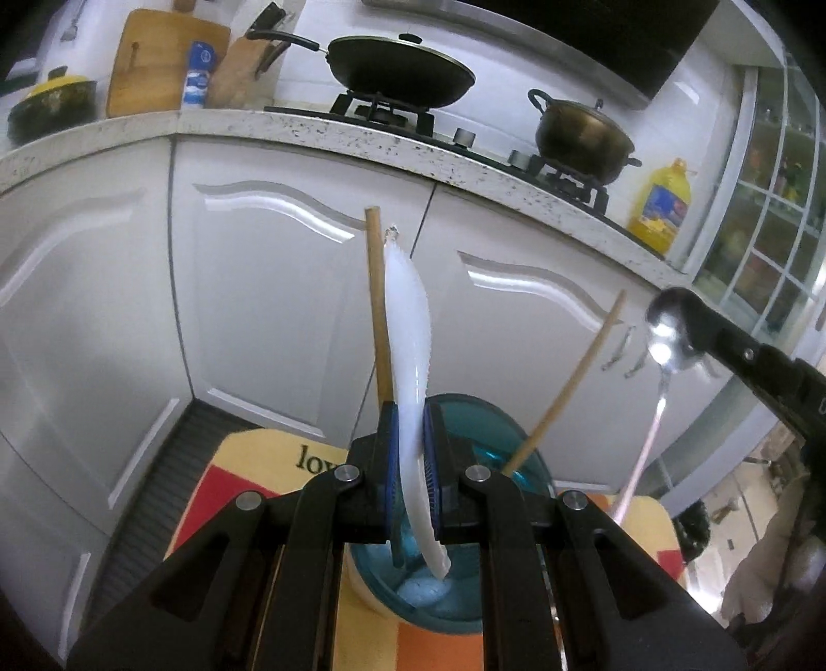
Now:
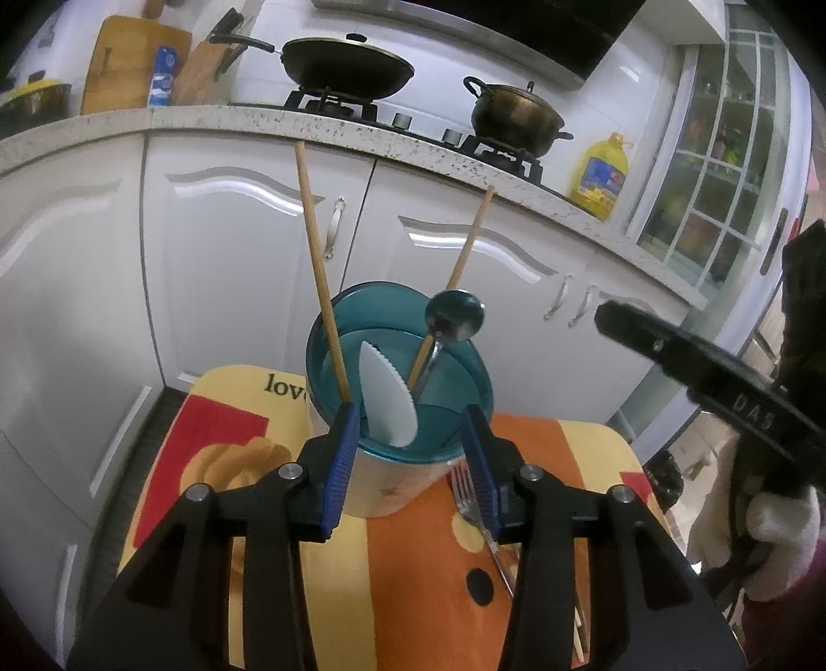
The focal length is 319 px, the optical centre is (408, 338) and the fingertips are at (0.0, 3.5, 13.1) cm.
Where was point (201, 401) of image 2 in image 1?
[225, 473]
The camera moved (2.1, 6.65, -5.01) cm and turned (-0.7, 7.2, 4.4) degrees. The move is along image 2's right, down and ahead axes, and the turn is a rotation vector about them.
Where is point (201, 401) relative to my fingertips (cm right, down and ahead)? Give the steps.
In image 1: (225, 473)
Lens distortion: too large to triangulate
Depth by eye ≈ 25.1 cm
Right of the camera ≈ -19.6 cm
Down from the camera ≈ 6.0 cm
Offset = (right, down, depth) − fingertips = (-19.6, 6.0, 25.1) − (0.0, 3.5, 13.1) = (-19.6, 2.5, 12.0) cm
If I closed now, would that point be between the fingertips? no
